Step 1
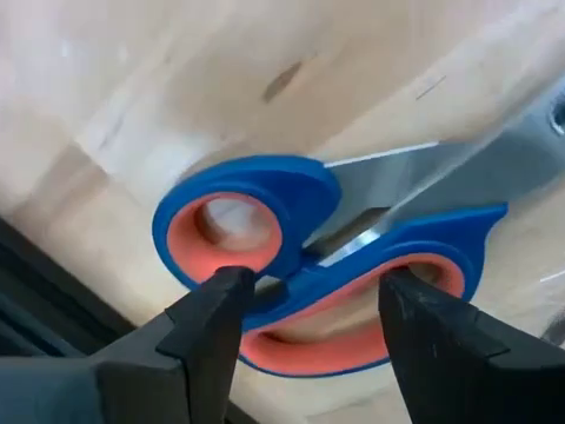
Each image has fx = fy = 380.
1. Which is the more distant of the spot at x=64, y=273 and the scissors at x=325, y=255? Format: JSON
{"estimate": "spot at x=64, y=273"}
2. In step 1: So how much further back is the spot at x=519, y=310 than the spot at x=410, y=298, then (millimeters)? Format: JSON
{"estimate_mm": 30}
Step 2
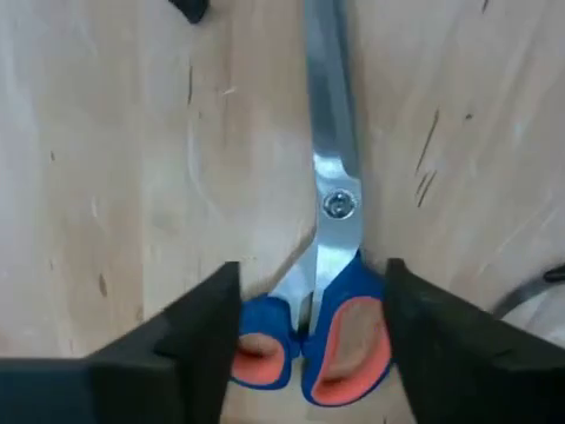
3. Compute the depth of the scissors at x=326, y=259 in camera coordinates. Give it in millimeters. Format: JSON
{"estimate_mm": 153}
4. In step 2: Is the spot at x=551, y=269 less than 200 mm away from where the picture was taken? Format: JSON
{"estimate": true}
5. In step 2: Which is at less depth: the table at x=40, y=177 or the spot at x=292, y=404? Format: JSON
{"estimate": "table at x=40, y=177"}
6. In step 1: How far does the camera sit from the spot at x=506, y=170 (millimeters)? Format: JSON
{"estimate_mm": 84}
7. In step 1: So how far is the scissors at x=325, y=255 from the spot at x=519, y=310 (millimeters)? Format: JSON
{"estimate_mm": 63}
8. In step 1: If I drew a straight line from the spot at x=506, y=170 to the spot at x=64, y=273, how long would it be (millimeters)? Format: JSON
{"estimate_mm": 140}
